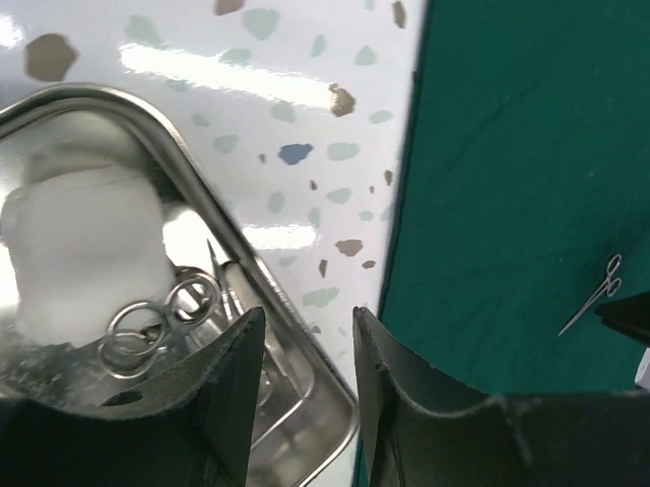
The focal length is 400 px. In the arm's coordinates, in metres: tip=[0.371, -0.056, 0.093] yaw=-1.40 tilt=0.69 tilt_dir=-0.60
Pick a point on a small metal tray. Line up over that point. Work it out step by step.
Small metal tray: pixel (306, 420)
Going straight down, the gripper lands at: (242, 247)
Error right in the image ≈ 0.036 m
Error up in the image ≈ -0.134 m
Image right, in the arm's axes = (cos(yaw), sin(yaw)) = (cos(-1.40), sin(-1.40)) = (0.170, -0.985)
Image up, in the arm's axes = (-sin(yaw), cos(yaw)) = (0.985, 0.170)
Move = error right × image right + error up × image up = 0.036 × (0.170, -0.985) + (-0.134) × (0.985, 0.170) = (-0.126, -0.058) m
Target = tip + move = (0.371, -0.056) + (-0.126, -0.058) = (0.245, -0.114) m
Length of the move = √((-0.126)² + (-0.058)²) = 0.139 m
Lined up before the move (within 0.02 m)? 0.139 ≥ 0.02, so no
